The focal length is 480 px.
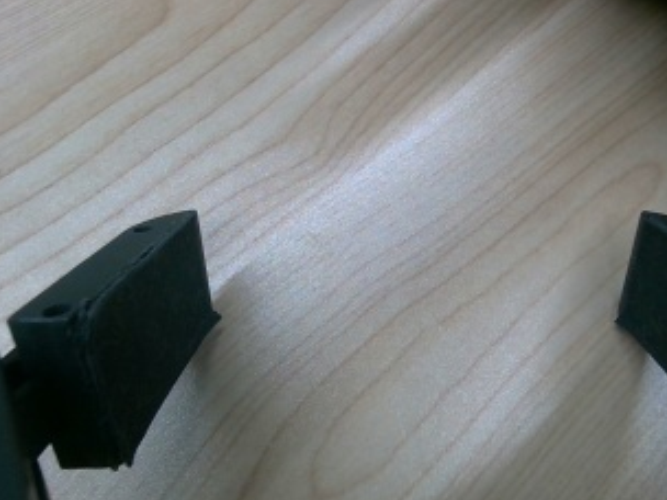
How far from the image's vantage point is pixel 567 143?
116 millimetres

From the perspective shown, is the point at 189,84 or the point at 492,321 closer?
the point at 492,321

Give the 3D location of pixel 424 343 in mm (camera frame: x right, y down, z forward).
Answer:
(20, 20, 100)

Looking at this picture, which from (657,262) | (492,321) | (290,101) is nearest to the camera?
(657,262)

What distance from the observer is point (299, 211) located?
0.114m

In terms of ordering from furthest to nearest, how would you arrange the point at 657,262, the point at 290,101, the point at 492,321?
the point at 290,101 > the point at 492,321 > the point at 657,262

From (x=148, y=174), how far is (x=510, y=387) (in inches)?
3.84

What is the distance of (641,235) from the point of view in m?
0.081

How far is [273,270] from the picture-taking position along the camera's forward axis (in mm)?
110

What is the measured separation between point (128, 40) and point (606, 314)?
0.143 metres

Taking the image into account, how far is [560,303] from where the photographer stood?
0.101 m

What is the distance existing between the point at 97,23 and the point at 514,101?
0.388 feet

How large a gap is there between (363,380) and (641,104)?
102 mm

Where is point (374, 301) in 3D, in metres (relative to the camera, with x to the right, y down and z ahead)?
(0.009, 0.011, 0.105)

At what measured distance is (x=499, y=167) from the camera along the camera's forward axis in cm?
11.5

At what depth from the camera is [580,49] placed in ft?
0.415

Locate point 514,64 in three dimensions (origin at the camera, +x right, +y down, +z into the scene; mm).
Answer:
(50, -51, 126)

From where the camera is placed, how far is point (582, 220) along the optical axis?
107mm

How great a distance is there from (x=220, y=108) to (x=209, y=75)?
0.038ft

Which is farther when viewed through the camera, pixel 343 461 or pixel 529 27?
pixel 529 27

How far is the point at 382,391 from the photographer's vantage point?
9.7 cm

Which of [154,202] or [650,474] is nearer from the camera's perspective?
[650,474]

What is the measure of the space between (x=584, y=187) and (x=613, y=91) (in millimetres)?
32
